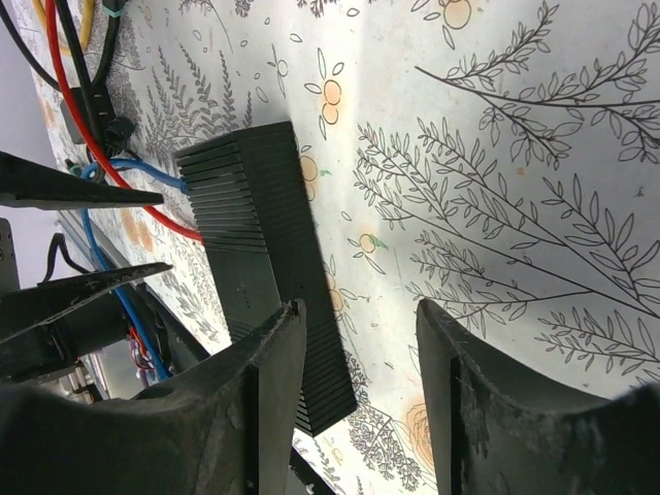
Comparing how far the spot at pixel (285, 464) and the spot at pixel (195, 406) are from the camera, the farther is the spot at pixel (285, 464).
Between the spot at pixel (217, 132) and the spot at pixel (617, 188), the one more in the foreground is the spot at pixel (617, 188).
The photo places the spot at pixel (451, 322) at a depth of 11.7 cm.
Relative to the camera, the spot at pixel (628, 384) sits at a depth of 11.2 cm.
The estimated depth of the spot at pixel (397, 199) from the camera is 15.7 cm.
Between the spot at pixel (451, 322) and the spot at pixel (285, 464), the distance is 5.5 cm.
